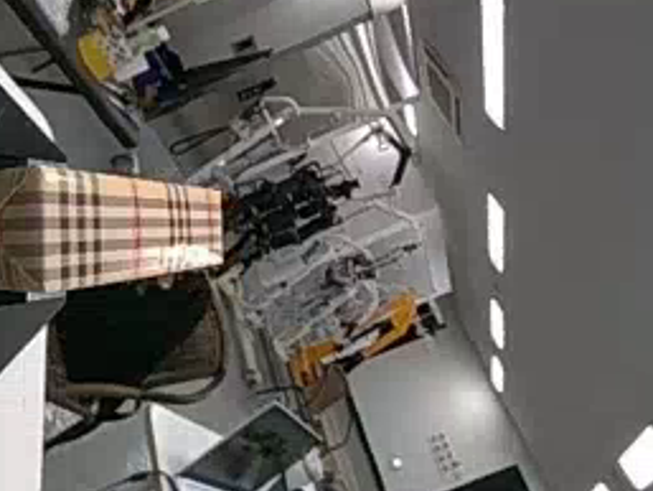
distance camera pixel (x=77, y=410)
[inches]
Its depth is about 51.3in.
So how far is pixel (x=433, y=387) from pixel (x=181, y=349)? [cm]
About 836.5cm, straight-line.
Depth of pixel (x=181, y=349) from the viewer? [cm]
It's about 154.9cm away.
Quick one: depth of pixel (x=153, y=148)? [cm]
Somewhere near 435.1cm.
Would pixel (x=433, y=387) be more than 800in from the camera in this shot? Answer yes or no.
no
